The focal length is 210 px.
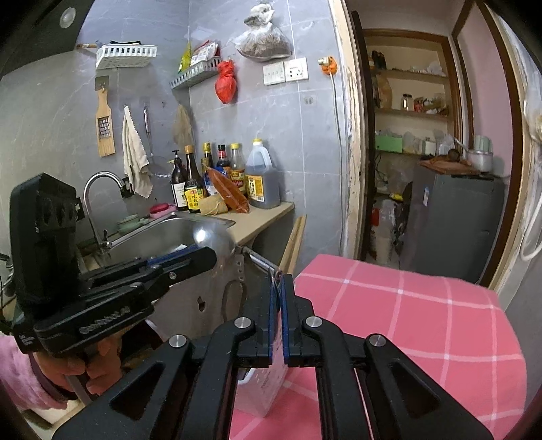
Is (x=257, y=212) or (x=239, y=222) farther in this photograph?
(x=257, y=212)

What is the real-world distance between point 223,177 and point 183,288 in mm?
554

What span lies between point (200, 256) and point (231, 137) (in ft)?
2.570

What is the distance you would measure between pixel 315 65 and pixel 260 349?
2.477 ft

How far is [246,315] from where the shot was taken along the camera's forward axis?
89 millimetres

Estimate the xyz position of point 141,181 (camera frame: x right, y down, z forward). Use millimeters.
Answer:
(-508, -180, 683)

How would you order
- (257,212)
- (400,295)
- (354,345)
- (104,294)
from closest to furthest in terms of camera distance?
(354,345) → (104,294) → (400,295) → (257,212)

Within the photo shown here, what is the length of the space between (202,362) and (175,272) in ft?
0.274

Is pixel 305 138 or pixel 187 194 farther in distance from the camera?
pixel 187 194

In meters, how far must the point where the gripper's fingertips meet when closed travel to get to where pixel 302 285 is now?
0.261

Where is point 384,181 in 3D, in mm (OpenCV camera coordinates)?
(1053, -437, 1720)

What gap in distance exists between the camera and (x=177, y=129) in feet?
2.719

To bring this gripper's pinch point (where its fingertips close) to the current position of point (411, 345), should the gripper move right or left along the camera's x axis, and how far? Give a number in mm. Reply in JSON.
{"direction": "right", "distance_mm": 198}

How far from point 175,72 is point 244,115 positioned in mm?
470

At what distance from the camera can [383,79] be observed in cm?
130.3

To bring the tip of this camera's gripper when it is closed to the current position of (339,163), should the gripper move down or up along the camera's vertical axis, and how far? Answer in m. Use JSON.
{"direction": "up", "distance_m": 0.249}

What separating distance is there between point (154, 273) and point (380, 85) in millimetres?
2025

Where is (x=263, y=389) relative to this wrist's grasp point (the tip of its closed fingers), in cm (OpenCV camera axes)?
(-0.8, 10.2, 1.1)

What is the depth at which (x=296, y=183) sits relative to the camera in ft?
2.474

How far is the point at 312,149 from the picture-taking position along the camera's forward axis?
2.192 feet

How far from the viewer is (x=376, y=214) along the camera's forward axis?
56.57 inches

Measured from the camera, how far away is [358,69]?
0.497m

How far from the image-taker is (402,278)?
1.077 feet

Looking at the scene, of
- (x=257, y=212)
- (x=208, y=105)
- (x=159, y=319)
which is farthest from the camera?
(x=208, y=105)

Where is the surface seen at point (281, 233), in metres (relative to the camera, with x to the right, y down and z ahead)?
(0.039, 0.022, 0.877)

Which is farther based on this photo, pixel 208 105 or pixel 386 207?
pixel 386 207

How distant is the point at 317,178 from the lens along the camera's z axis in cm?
70.3
